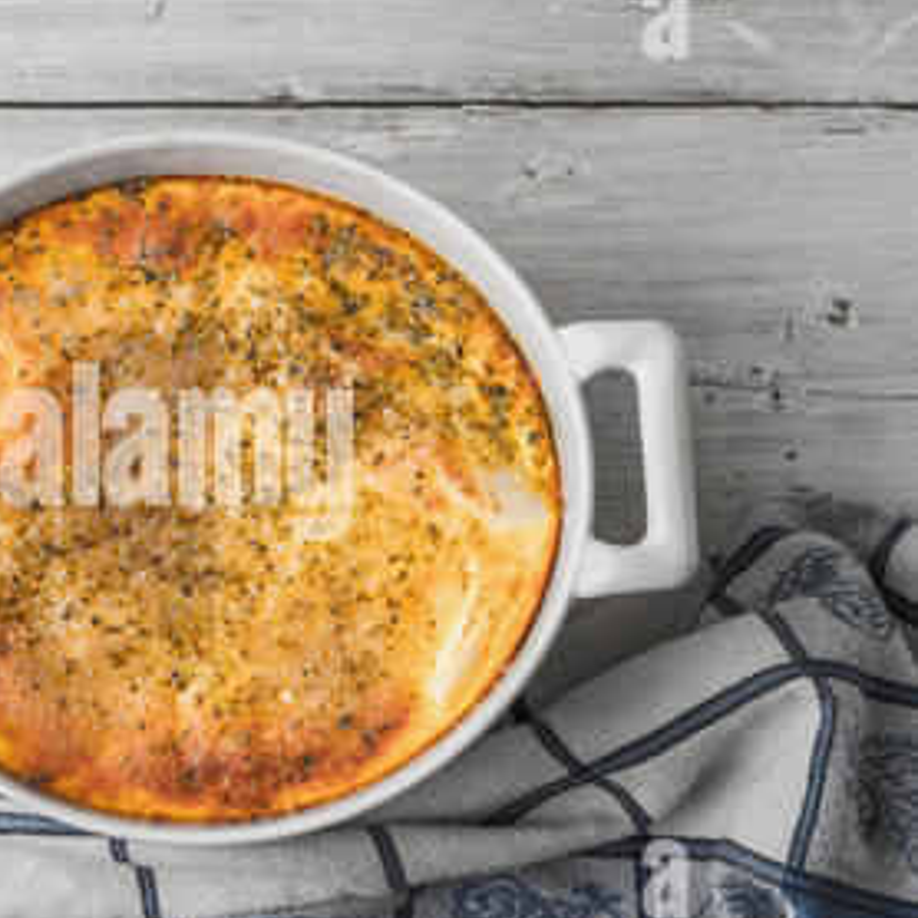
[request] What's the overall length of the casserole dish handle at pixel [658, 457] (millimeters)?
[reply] About 81 millimeters.
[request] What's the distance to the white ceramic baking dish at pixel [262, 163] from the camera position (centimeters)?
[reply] About 73.5 centimeters.
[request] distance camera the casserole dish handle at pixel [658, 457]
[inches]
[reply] About 27.7 inches.
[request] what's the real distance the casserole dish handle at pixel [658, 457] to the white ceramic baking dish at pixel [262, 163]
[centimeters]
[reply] About 15.4 centimeters.
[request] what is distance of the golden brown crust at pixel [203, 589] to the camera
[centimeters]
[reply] About 72.6 centimeters.
